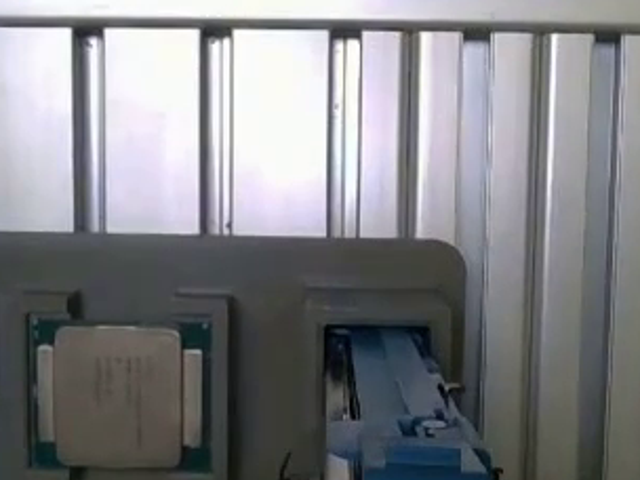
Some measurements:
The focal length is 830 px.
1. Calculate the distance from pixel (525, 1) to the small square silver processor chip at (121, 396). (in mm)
169 mm
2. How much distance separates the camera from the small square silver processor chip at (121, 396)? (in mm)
240 mm
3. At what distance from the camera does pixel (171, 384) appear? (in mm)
239 mm
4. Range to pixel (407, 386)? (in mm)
160 mm
